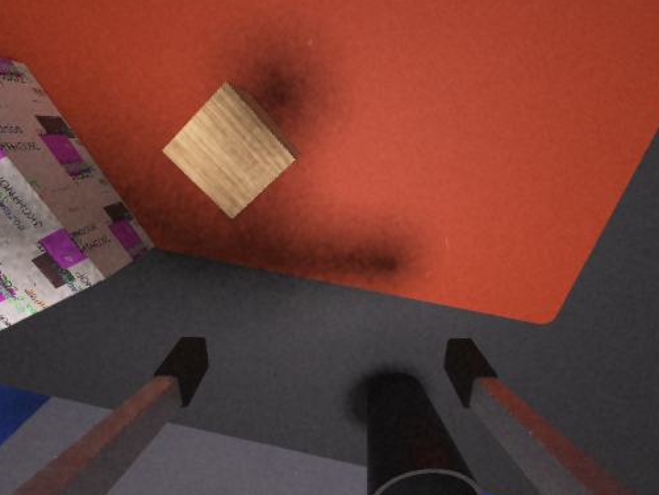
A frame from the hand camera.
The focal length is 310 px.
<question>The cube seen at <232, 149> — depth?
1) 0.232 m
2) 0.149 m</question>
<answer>2</answer>
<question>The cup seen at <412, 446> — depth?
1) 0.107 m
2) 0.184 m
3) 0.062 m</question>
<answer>2</answer>
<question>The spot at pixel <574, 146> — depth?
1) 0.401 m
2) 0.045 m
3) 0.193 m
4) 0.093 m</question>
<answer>3</answer>
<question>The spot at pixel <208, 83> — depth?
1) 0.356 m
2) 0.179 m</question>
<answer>2</answer>
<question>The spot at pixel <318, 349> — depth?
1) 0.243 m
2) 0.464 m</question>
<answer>1</answer>
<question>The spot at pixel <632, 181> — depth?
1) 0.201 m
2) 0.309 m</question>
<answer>1</answer>
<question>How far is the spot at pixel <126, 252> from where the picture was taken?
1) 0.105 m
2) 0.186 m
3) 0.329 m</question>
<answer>2</answer>
